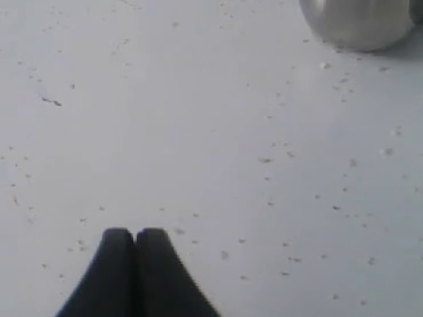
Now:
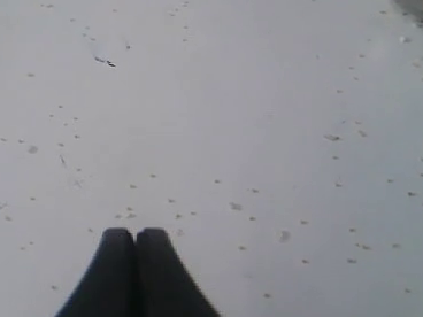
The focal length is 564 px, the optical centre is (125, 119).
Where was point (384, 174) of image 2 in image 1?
[311, 191]
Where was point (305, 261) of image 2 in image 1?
[243, 278]
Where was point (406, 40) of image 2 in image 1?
[326, 66]
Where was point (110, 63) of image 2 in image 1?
[57, 103]
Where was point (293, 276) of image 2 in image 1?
[234, 293]
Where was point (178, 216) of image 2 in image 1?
hidden
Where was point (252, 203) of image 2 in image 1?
[194, 228]
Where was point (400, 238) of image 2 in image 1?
[327, 250]
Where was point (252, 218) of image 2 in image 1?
[194, 242]
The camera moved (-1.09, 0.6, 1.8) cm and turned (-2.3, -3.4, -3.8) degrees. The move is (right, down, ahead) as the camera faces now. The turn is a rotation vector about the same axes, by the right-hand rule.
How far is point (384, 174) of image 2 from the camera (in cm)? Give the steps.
In image 1: (311, 191)
Lens distortion: small
With the camera's turn undone = (311, 191) rotated by (2.3, 3.4, 3.8) degrees = (343, 183)
Parallax in x = 343 - 384 = -41 px
Pixels from centre = 343 - 125 = 218 px
Depth = (focal length * move right - pixels from centre * move ahead) / parallax = (564 * (-1.09) - 218 * 1.8) / (-41) = (-614.76 - 392.4) / (-41) = -1007.16 / (-41) = 24.6 cm
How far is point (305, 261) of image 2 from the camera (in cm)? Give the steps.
In image 1: (243, 278)
Lens distortion: small
With the camera's turn undone = (243, 278) rotated by (2.3, 3.4, 3.8) degrees = (267, 264)
Parallax in x = 267 - 305 = -38 px
Pixels from centre = 267 - 125 = 142 px
Depth = (focal length * move right - pixels from centre * move ahead) / parallax = (564 * (-1.09) - 142 * 1.8) / (-38) = (-614.76 - 255.6) / (-38) = -870.36 / (-38) = 22.9 cm
